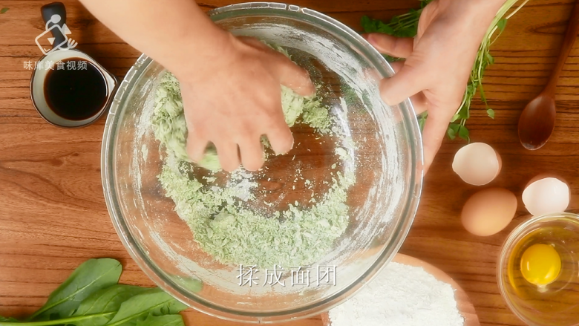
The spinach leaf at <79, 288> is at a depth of 650 mm.
